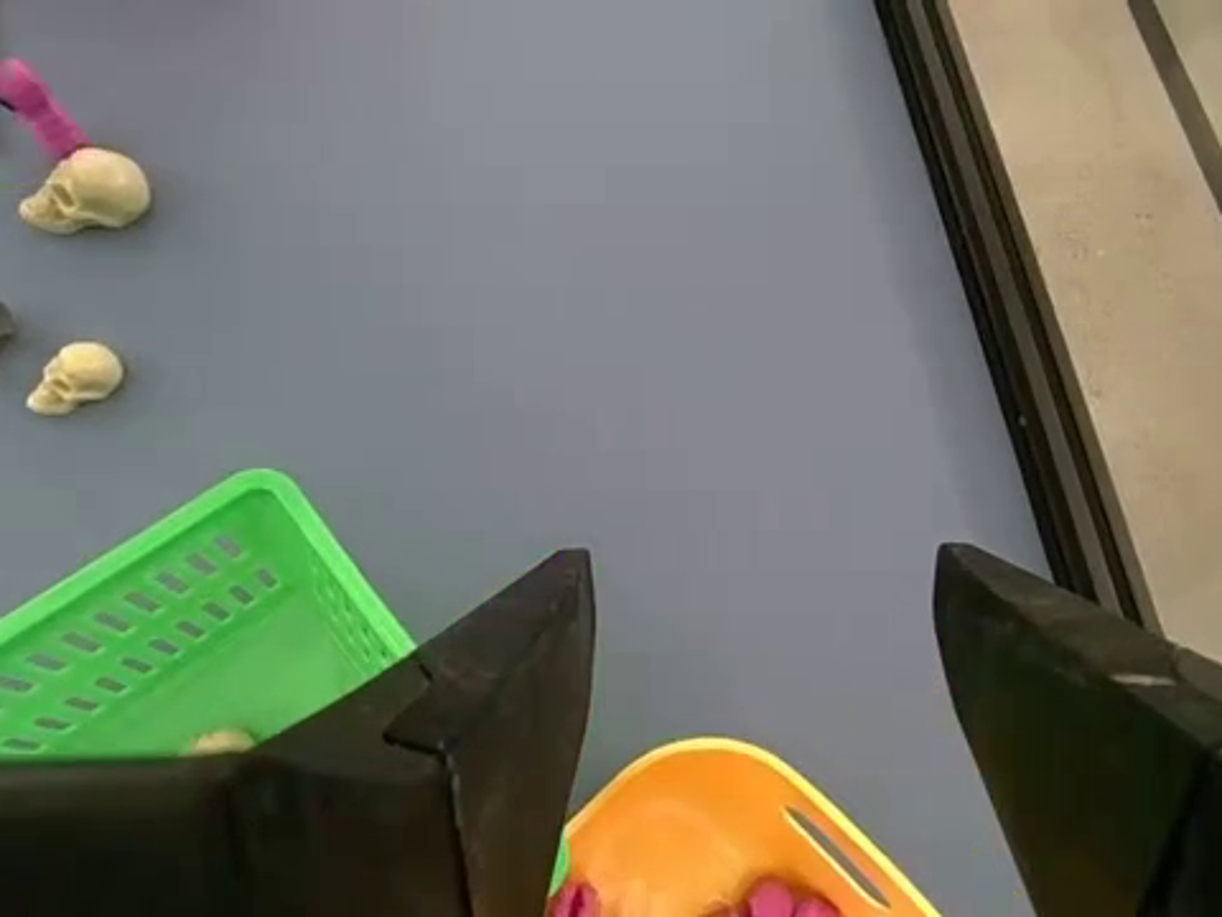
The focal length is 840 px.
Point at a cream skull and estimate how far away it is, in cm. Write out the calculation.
Location: (95, 189)
Edge pixels: (78, 151), (86, 225)
Apparent size = √((86 − 78)² + (225 − 151)²) = 74 px
True size ≈ 2.1 cm
Depth = focal length × true size / apparent size = 840 × 2.1 / 74 = 23.8 cm
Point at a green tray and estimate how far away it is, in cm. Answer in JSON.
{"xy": [220, 625], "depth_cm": 21.1}
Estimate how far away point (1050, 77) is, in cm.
151.1
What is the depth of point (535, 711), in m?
0.078
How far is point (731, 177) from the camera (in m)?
0.306
